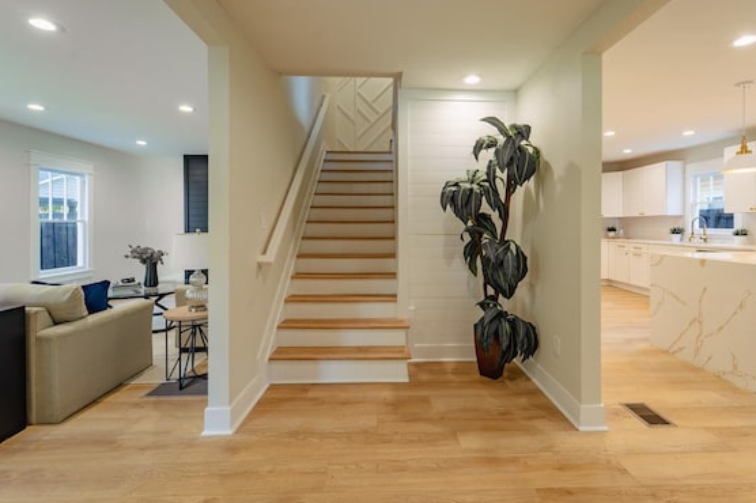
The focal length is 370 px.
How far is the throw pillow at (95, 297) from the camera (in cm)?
280.9
